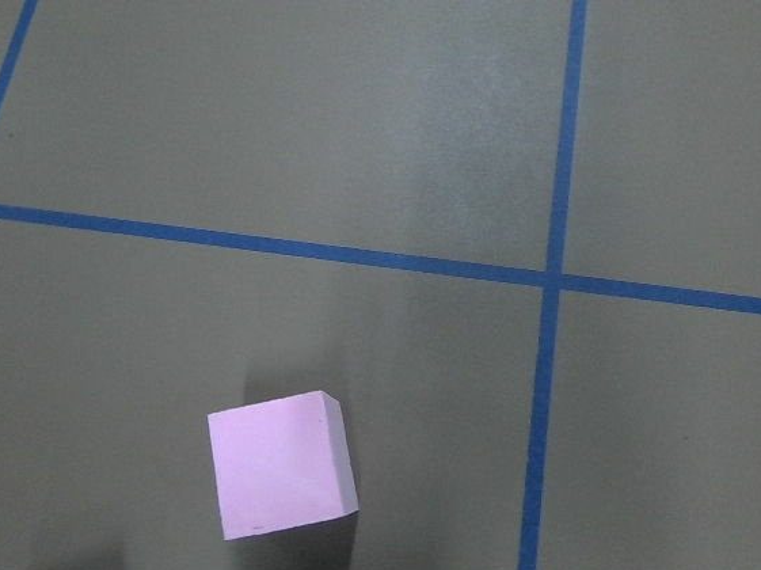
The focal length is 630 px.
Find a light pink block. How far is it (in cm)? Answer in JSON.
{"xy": [280, 451], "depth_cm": 31.1}
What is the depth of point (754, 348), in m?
0.365
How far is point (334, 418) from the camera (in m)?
0.341
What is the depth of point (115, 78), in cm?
44.3
